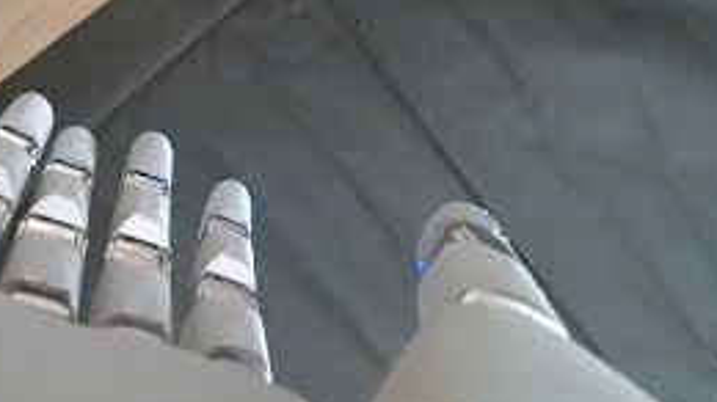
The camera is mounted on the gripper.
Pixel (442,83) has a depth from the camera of 66.3 cm.
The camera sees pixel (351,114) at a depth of 63.4 cm.
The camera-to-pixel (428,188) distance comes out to 65.9 cm.
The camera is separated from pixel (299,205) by 61.6 cm.
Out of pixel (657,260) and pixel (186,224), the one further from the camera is pixel (657,260).
